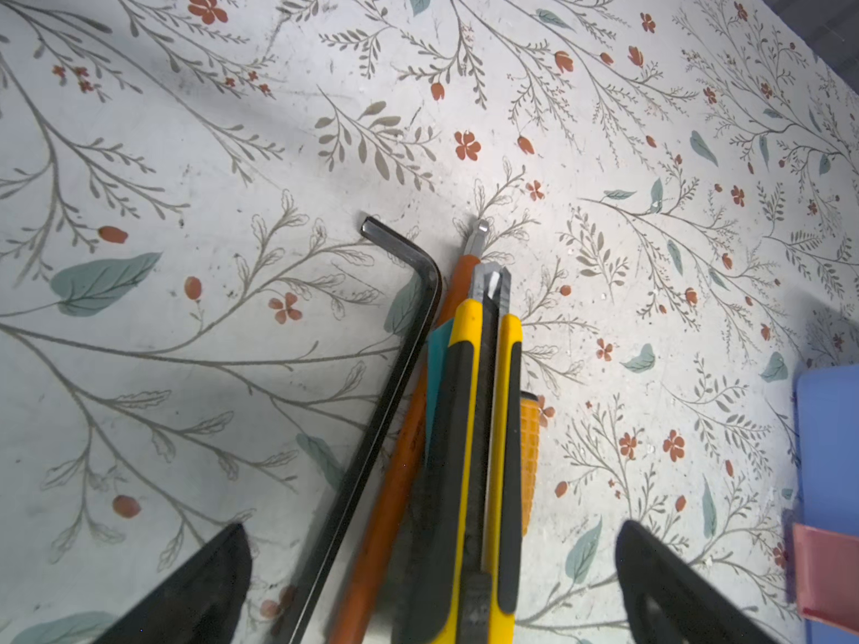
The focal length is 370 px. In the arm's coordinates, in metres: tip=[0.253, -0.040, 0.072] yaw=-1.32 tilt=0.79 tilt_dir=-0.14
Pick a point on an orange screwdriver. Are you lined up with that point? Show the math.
Orange screwdriver: at (370, 564)
Going straight down, the gripper lands at: (375, 506)
Gap right in the image ≈ -0.002 m
Gap up in the image ≈ -0.019 m
Image right, in the arm's axes = (cos(yaw), sin(yaw)) = (cos(-1.32), sin(-1.32)) = (0.248, -0.969)
Image up, in the arm's axes = (-sin(yaw), cos(yaw)) = (0.969, 0.248)
Move = gap right × image right + gap up × image up = -0.002 × (0.248, -0.969) + (-0.019) × (0.969, 0.248) = (-0.019, -0.003) m
Goal = tip + move = (0.253, -0.040) + (-0.019, -0.003) = (0.234, -0.043) m
Distance to move = √((-0.019)² + (-0.003)²) = 0.019 m
Lined up (within 0.02 m)? 0.019 < 0.02, so yes
